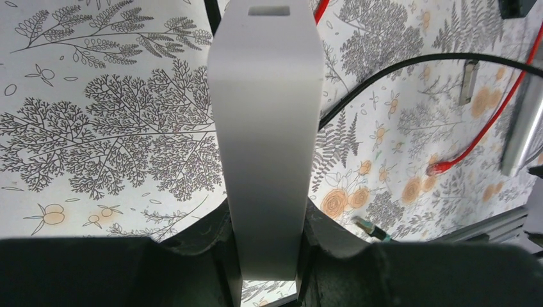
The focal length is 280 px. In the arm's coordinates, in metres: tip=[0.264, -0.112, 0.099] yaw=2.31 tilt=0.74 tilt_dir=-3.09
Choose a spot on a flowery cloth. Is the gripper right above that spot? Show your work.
Flowery cloth: at (110, 165)
Spot straight below the gripper: (214, 148)
Gap right in the picture: about -0.075 m
Gap up in the picture: about -0.002 m
Picture right, in the arm's axes = (cos(yaw), sin(yaw)) = (cos(2.31), sin(2.31)) = (-0.674, 0.739)
Picture up, in the arm's axes = (-sin(yaw), cos(yaw)) = (-0.739, -0.674)
Move = gap right * picture right + gap up * picture up = -0.075 * (-0.674, 0.739) + (-0.002) * (-0.739, -0.674) = (0.052, -0.054) m
New position = tip + move = (0.264, -0.112) + (0.052, -0.054) = (0.316, -0.166) m
Distance to move = sqrt(0.052^2 + (-0.054)^2) = 0.075 m
Lined up (within 0.02 m)? 0.075 >= 0.02, so no
